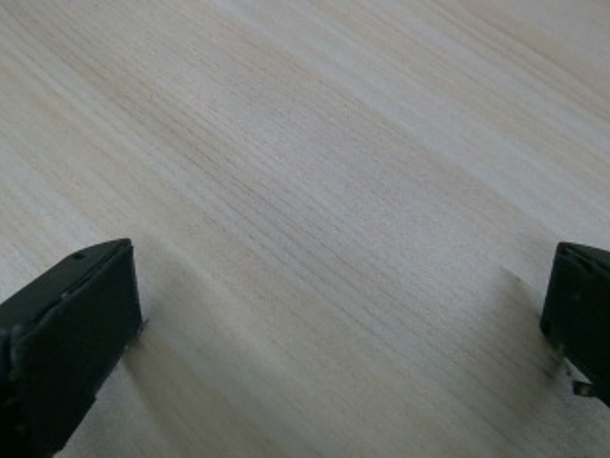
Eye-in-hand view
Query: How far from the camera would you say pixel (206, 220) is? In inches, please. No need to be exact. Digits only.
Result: 4
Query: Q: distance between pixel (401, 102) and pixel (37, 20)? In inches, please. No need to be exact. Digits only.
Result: 5
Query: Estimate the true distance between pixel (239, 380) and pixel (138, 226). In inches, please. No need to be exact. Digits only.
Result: 2
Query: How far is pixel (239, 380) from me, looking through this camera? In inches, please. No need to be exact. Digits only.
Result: 4
